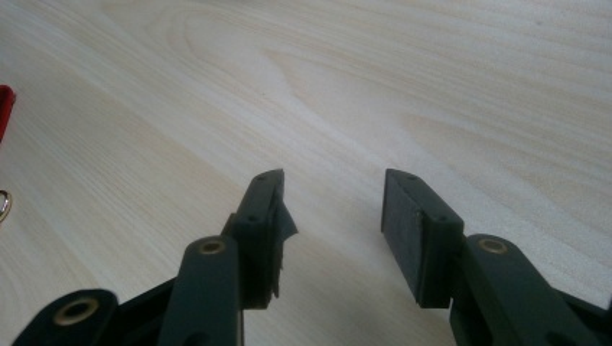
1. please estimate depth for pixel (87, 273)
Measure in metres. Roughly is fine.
0.16 metres
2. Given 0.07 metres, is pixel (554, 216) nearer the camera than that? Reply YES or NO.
NO
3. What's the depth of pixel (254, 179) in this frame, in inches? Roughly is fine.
4 inches
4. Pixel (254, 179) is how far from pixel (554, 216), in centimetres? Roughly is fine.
11 centimetres
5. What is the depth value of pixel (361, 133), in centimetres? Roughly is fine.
14 centimetres
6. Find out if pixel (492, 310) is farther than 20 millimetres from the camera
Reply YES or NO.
YES
